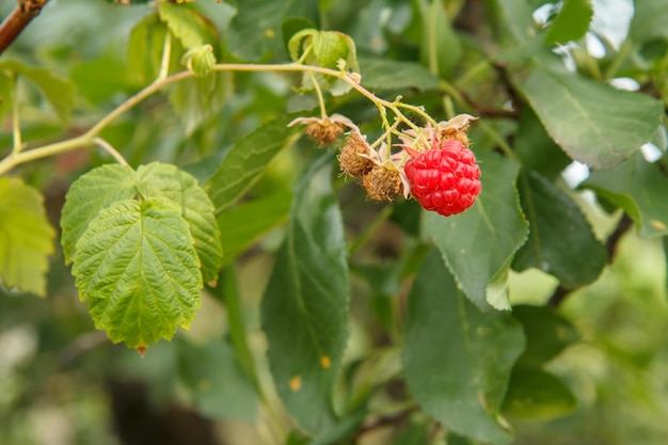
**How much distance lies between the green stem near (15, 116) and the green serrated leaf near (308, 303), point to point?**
It comes to 3.8 in.

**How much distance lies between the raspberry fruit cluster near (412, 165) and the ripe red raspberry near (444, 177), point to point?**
It comes to 0.4 in.

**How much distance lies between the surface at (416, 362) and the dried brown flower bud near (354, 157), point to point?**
It comes to 3.7 in.

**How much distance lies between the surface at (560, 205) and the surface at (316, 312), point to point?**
It comes to 3.0 in.

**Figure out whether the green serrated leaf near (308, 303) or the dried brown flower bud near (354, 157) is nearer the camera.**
The dried brown flower bud is the nearer one.

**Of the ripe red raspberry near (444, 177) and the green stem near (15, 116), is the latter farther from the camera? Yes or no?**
Yes.

